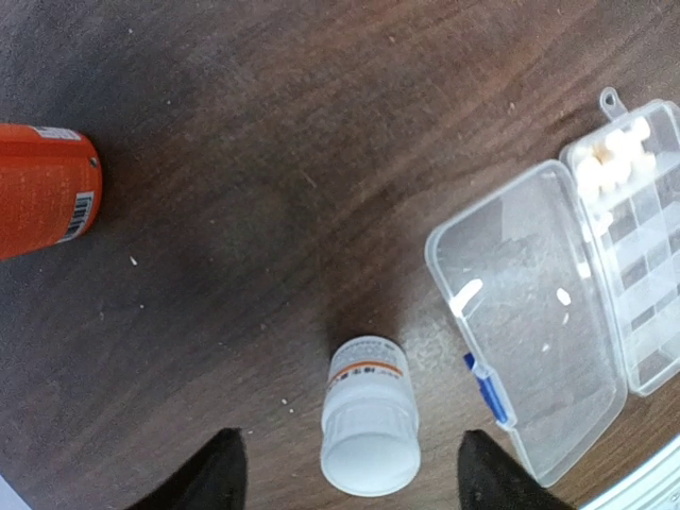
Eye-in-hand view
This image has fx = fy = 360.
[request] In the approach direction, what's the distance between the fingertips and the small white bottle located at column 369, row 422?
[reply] 0.5 cm
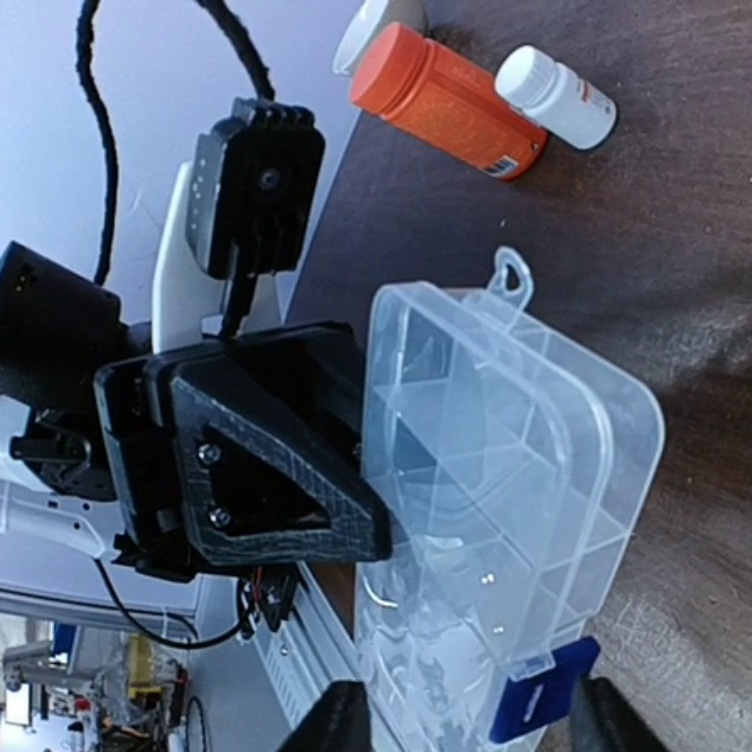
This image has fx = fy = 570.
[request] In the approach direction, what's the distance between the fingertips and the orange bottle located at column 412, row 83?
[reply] 23.8 cm
